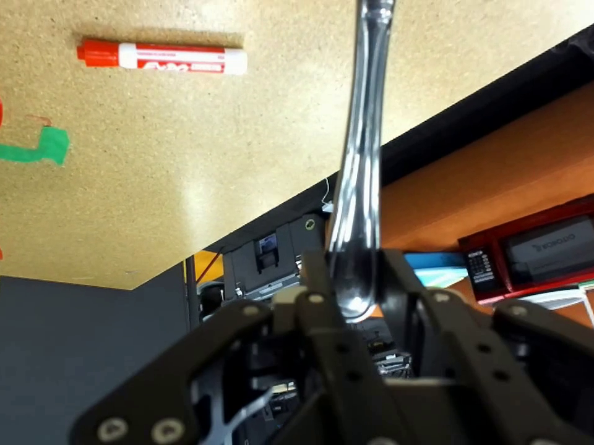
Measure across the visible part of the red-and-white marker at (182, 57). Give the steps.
Actual size ≈ 12.6 cm
Edge pixels: (77, 52), (247, 61)
Size in the image = √((247 − 77)² + (61 − 52)²) = 170 px
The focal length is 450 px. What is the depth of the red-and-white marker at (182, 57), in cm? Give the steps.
Depth = focal length × actual size ÷ size in the image = 450 × 12.6 ÷ 170 = 33.4 cm
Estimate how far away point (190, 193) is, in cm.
57.9
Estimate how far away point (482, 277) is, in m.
2.089
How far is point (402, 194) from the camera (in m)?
2.159
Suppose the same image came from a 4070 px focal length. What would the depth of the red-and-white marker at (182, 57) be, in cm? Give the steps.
Depth = focal length × actual size ÷ size in the image = 4070 × 12.6 ÷ 170 = 301.7 cm
